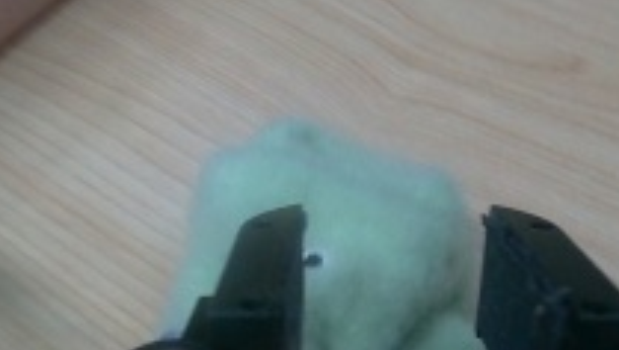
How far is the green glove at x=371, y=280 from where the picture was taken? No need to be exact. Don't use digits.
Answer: Fourteen centimetres
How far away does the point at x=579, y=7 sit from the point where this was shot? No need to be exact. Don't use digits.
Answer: Twenty-five centimetres
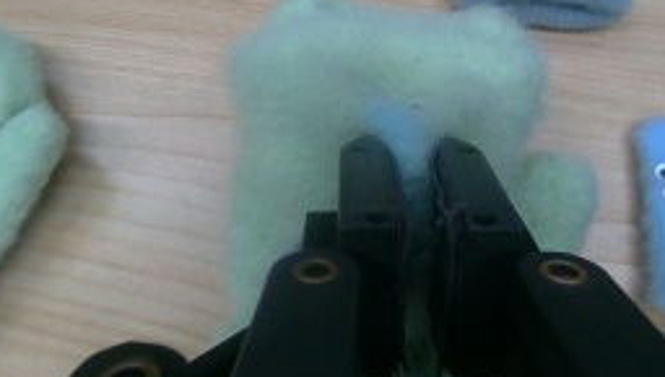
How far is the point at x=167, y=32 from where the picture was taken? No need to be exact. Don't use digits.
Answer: Twenty centimetres
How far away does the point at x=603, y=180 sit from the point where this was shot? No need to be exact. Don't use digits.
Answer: Seventeen centimetres
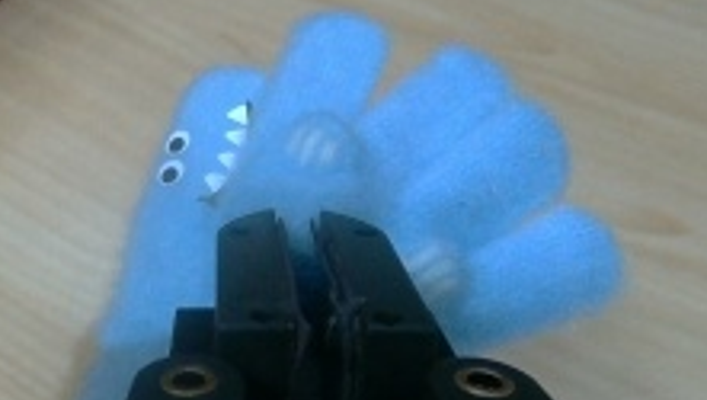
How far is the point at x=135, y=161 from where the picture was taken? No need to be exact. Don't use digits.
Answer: Twenty-five centimetres
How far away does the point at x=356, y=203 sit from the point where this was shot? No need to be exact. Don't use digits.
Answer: Ten centimetres
